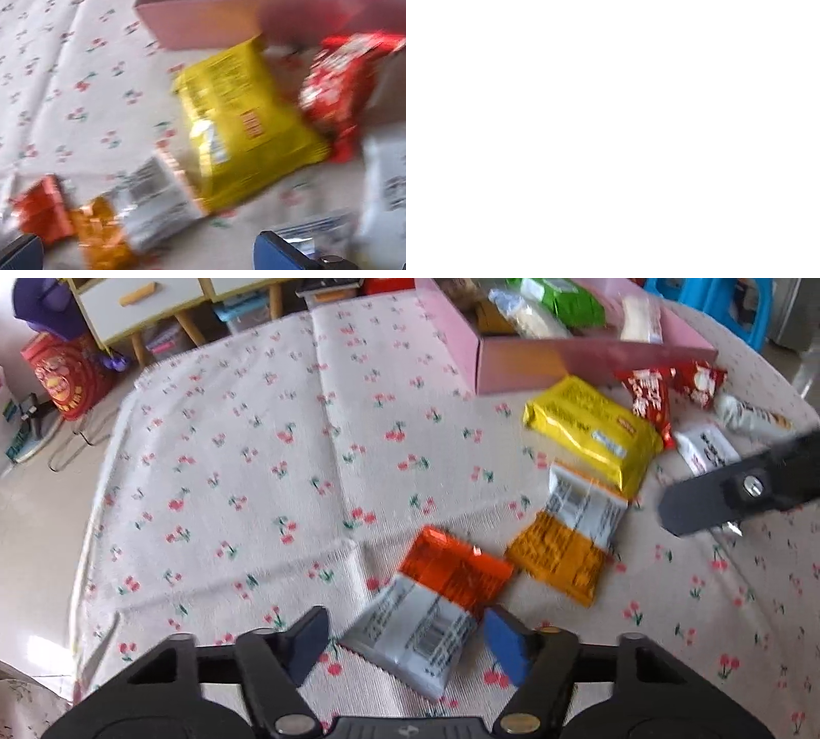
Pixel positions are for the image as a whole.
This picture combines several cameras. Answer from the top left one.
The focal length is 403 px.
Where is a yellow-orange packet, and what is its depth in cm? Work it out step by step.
Pixel: (106, 244)
Opposite edges: (82, 251), (186, 179)
Apparent span = √((186 − 82)² + (251 − 179)²) = 126 px
Physical span ≈ 7.0 cm
Distance from the camera = focal length × physical span ÷ apparent span = 403 × 7.0 ÷ 126 = 22.4 cm
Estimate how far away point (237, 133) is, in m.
0.195
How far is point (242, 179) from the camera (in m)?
0.195
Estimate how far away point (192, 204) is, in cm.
20.4
